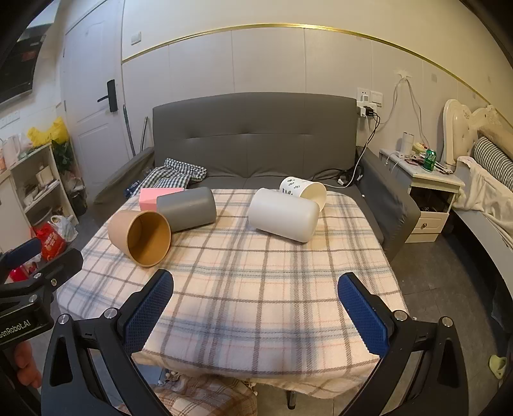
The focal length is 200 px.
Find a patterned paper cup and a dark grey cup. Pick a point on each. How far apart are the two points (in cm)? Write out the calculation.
Patterned paper cup: at (303, 191), depth ≈ 34.4 cm
Dark grey cup: at (188, 208), depth ≈ 32.5 cm
Difference across the image ≈ 20.3 cm
Depth difference = 34.4 − 32.5 = 1.9 cm
Total distance = √(difference across the image² + depth difference²) = √(20.3² + 1.9²) = 20.4 cm
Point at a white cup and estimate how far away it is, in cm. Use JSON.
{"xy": [284, 214], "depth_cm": 29.8}
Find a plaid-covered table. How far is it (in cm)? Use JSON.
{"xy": [256, 288], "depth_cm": 25.0}
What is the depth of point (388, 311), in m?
0.064
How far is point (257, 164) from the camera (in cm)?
101.3
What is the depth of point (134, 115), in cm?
104.2
